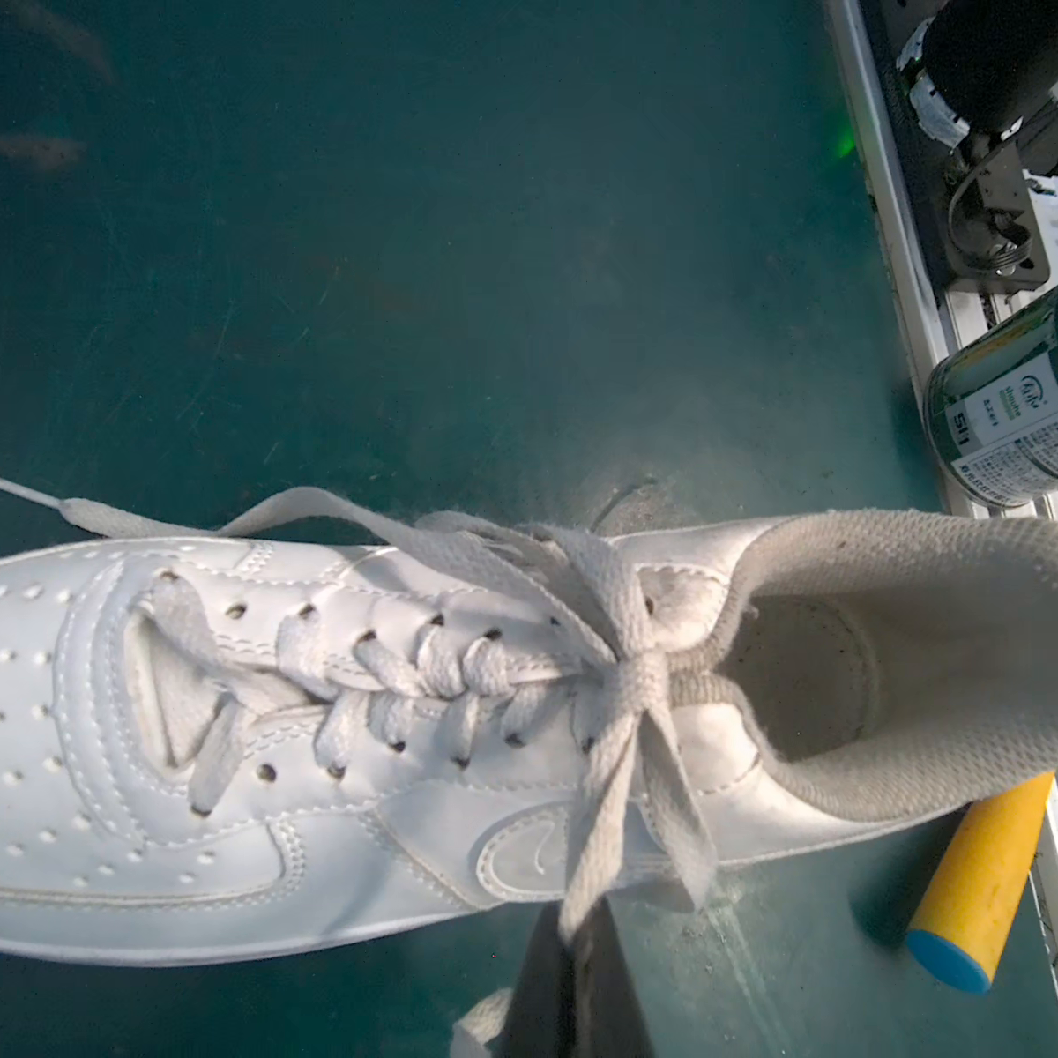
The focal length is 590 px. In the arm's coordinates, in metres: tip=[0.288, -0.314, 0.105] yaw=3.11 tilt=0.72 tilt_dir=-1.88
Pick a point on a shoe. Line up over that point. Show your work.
Shoe: pixel (172, 743)
Going straight down, the gripper lands at: (528, 879)
Error right in the picture ≈ -0.069 m
Error up in the picture ≈ 0.027 m
Picture right, in the arm's axes = (cos(yaw), sin(yaw)) = (cos(3.11), sin(3.11)) = (-1.000, 0.032)
Picture up, in the arm's axes = (-sin(yaw), cos(yaw)) = (-0.032, -1.000)
Move = error right · picture right + error up · picture up = -0.069 · (-1.000, 0.032) + 0.027 · (-0.032, -1.000) = (0.068, -0.029) m
Target = tip + move = (0.288, -0.314) + (0.068, -0.029) = (0.356, -0.343) m
Length of the move = √(0.068² + (-0.029)²) = 0.074 m
Lined up to begin with (within 0.02 m)? 0.074 ≥ 0.02, so no
